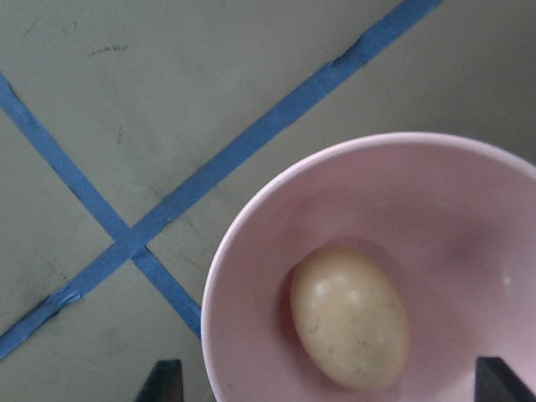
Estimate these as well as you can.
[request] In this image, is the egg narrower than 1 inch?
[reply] No.
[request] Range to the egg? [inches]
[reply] 6.9 inches.
